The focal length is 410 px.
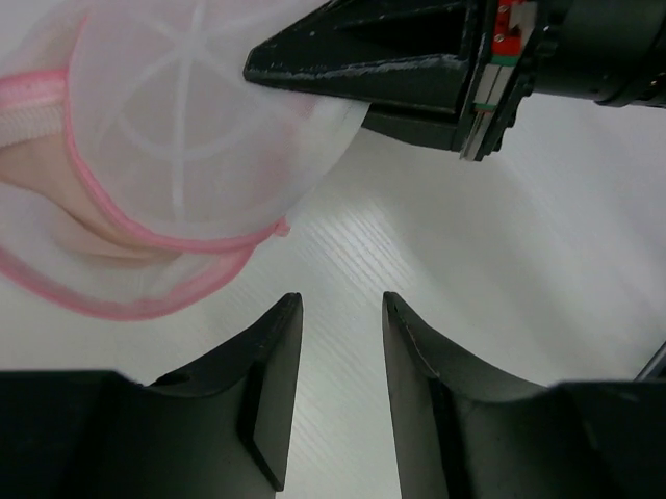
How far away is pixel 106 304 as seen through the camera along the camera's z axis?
22.8cm

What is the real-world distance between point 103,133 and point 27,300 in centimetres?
12.4

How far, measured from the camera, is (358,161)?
0.898 ft

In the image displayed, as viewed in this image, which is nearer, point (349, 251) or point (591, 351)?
point (349, 251)

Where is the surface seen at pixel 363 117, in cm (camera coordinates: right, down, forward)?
(1.0, -5.0, 15.3)

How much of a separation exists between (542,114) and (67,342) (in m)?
0.359

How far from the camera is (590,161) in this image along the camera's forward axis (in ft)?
1.056

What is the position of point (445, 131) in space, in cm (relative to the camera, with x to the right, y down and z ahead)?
(4.0, -4.4, 15.0)

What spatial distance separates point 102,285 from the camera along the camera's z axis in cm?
22.5

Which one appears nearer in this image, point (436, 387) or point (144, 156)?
point (436, 387)

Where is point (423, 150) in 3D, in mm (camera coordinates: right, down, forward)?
(60, -71, 286)

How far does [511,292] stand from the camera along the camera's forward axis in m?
0.297

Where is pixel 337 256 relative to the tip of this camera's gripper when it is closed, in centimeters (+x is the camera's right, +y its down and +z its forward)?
(-0.1, -1.5, 11.8)

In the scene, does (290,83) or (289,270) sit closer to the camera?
(290,83)

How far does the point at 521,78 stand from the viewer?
0.402 ft

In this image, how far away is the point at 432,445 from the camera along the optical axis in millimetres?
63

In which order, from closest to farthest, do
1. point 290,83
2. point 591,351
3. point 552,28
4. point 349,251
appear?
point 552,28 < point 290,83 < point 349,251 < point 591,351

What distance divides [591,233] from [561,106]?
10.3cm

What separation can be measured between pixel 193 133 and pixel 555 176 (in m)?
0.273

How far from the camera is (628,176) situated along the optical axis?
1.085ft

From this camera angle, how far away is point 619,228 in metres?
0.325

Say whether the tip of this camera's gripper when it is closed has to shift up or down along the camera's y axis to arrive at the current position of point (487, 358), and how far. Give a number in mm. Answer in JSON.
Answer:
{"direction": "down", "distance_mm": 58}

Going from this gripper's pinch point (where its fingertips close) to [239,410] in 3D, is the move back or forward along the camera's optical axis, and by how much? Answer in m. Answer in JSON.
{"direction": "back", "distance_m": 0.087}

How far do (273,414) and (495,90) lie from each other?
11.2 centimetres

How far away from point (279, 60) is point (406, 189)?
0.500ft

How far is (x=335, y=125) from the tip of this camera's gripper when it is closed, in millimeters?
66

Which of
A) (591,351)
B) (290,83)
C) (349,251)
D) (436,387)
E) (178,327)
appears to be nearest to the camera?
(436,387)
